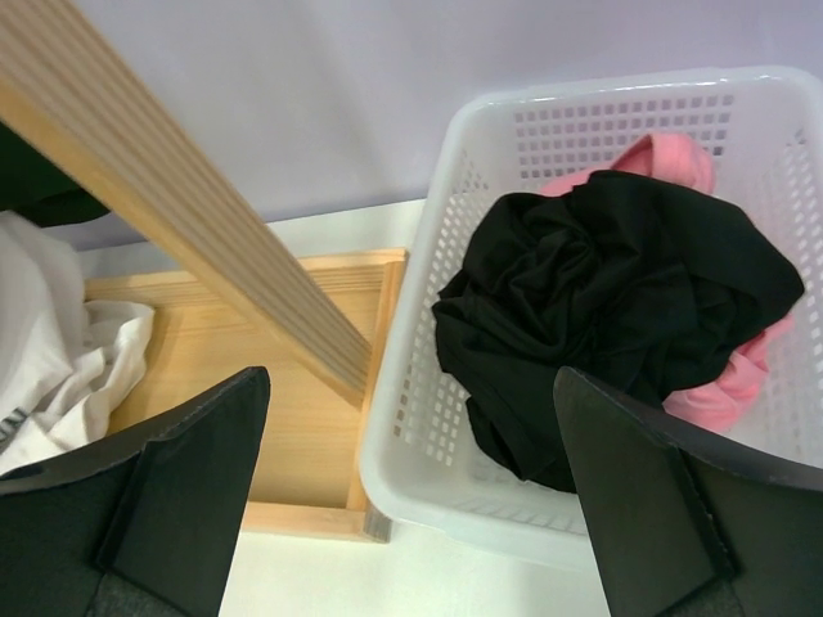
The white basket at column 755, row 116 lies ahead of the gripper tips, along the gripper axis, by 0.264 metres.
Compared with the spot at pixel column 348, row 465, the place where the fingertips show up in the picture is higher.
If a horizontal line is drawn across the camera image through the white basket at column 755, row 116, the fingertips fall below it.
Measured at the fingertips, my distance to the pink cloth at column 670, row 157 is 0.244 metres.
